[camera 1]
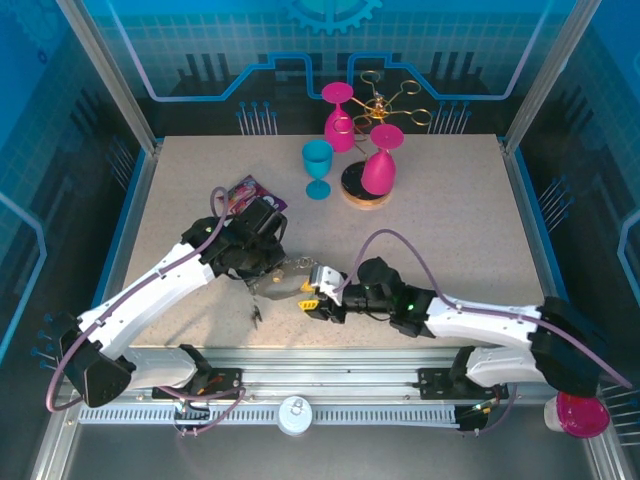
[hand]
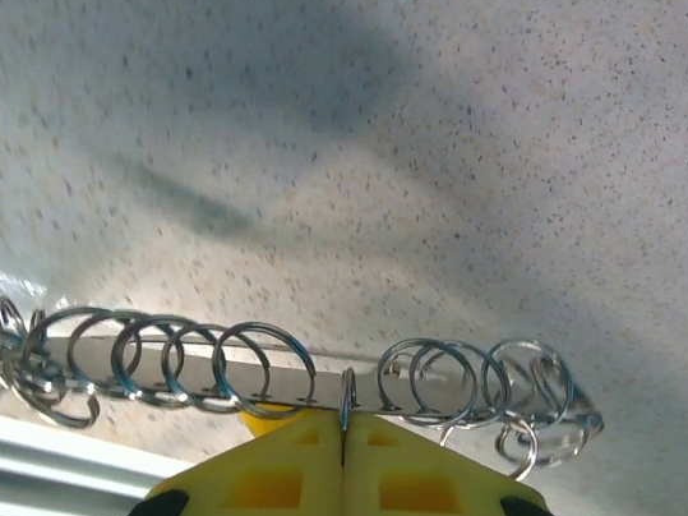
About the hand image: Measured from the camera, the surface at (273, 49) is 24.1 cm away.
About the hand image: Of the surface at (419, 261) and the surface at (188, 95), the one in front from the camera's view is the surface at (188, 95).
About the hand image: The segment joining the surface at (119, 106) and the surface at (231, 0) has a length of 7.2 cm.
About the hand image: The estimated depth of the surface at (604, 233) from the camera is 35.0 cm.
